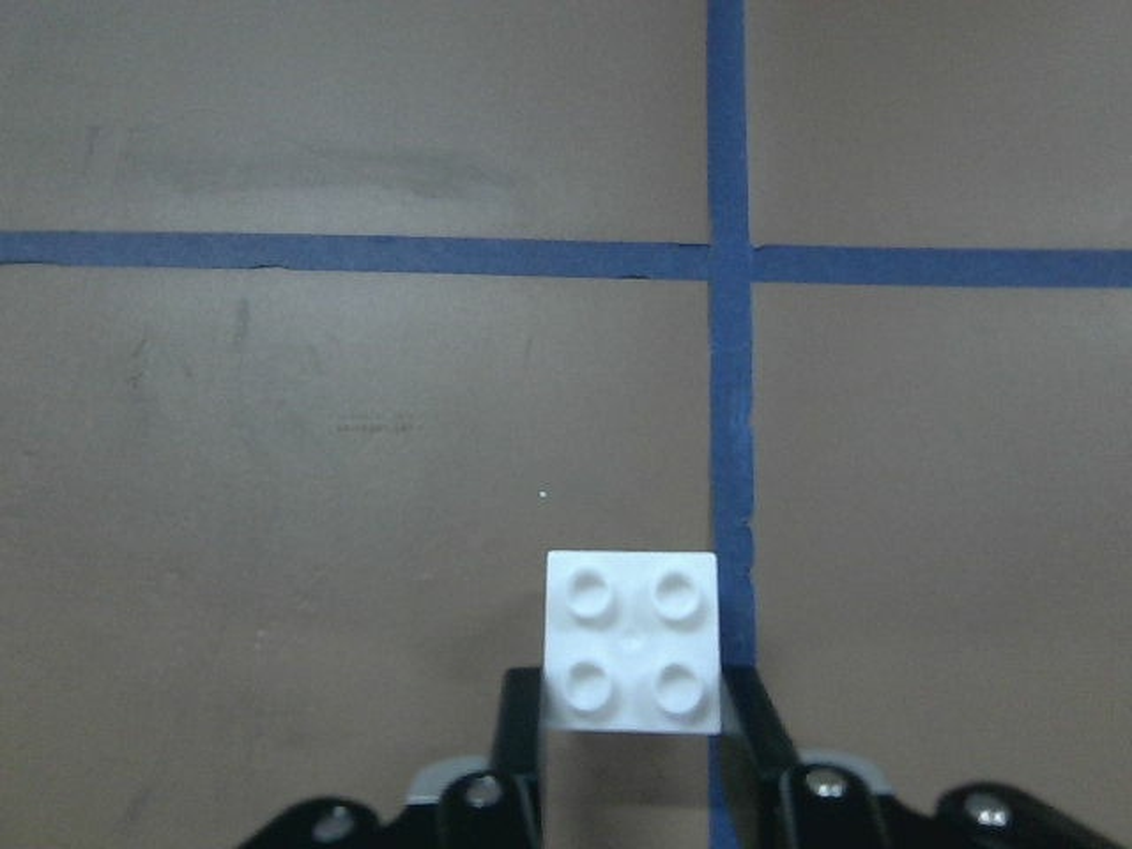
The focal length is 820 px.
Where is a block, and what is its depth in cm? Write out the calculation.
Location: (630, 650)
Edge pixels: (630, 730), (633, 552)
Size in pixels = sqrt((633 - 630)^2 + (730 - 552)^2) = 178 px
Actual size: about 3.2 cm
Distance from the camera = focal length * actual size / size in pixels = 820 * 3.2 / 178 = 14.7 cm
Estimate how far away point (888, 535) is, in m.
0.180
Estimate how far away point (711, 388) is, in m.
0.192
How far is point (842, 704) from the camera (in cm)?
17.1
